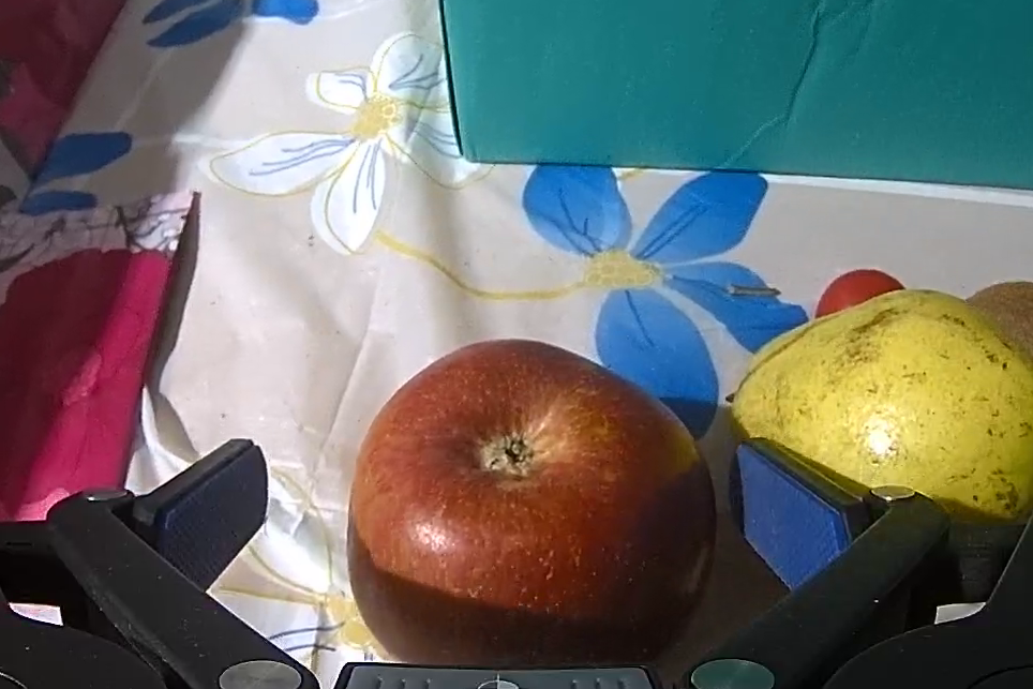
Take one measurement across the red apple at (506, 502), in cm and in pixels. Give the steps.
True size: about 6.0 cm
Edge pixels: (349, 502), (714, 502)
Size in the image = 714 - 349 = 365 px
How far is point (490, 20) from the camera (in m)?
0.220
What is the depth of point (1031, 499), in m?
0.123
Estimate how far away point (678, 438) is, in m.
0.128
